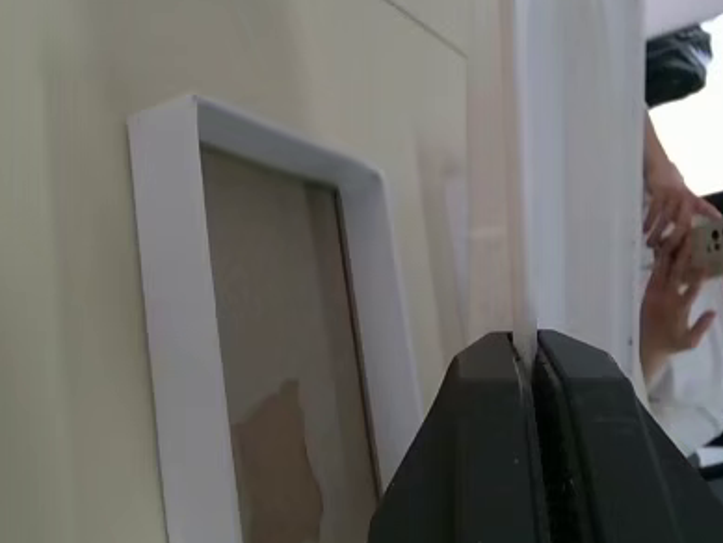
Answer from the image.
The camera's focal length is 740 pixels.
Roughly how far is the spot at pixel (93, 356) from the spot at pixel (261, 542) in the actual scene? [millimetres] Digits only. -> 64
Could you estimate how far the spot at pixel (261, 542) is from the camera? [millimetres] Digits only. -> 187
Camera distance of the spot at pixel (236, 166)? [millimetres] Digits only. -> 214
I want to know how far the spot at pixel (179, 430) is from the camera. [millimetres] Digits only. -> 171
